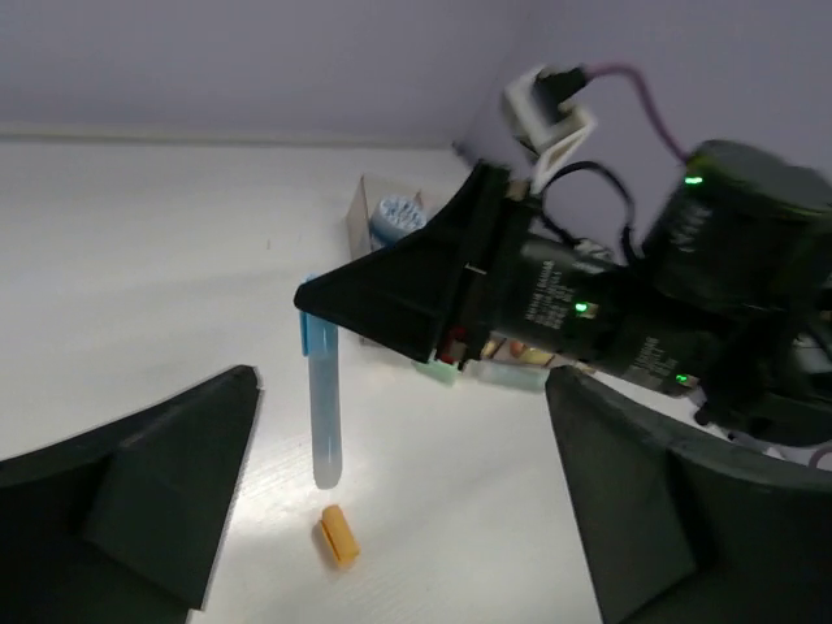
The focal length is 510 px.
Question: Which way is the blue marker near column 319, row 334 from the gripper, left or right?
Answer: Left.

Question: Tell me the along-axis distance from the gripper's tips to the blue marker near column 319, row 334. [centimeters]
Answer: 8.9 centimeters.

